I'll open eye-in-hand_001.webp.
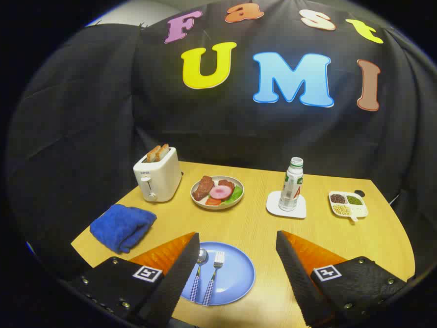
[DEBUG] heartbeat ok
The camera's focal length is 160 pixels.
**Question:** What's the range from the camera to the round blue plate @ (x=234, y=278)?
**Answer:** 266 millimetres

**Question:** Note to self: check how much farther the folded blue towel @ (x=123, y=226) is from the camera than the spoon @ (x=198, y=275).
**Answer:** 87 millimetres

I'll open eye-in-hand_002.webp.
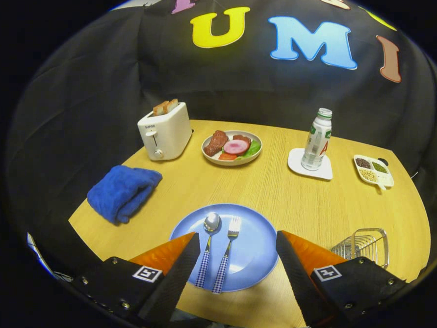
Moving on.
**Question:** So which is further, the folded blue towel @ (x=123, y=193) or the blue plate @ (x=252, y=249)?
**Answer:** the folded blue towel

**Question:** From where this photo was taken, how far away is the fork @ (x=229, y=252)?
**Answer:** 245 millimetres

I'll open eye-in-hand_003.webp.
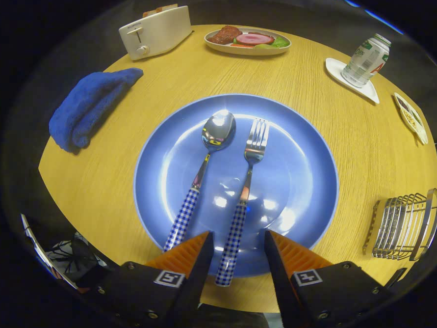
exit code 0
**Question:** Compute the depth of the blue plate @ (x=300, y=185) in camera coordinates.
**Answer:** 152 millimetres

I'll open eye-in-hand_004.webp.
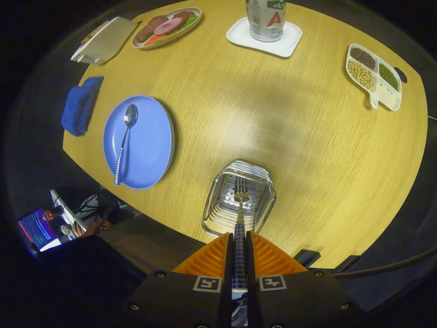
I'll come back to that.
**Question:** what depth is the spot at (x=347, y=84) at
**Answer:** 191 millimetres

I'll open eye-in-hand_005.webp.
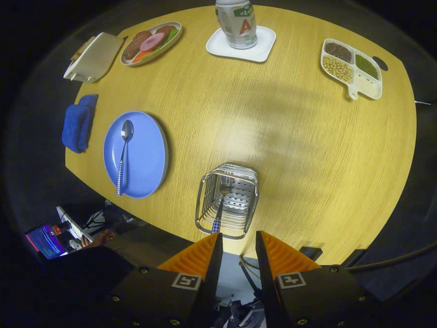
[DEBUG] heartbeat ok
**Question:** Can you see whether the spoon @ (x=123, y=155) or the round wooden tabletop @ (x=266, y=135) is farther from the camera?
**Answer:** the spoon

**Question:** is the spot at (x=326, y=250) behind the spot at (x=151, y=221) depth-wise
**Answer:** nope

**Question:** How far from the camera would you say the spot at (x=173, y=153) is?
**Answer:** 321 millimetres

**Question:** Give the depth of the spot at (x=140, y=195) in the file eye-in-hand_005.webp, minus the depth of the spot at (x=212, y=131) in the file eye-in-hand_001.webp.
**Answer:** -557 millimetres

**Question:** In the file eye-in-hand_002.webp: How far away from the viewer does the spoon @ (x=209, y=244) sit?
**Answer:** 261 millimetres

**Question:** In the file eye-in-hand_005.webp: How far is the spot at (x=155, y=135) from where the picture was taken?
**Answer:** 316 millimetres

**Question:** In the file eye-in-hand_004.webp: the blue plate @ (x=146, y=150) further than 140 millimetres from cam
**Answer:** yep

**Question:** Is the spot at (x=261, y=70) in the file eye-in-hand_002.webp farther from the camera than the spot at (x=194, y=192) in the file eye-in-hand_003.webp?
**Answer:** yep

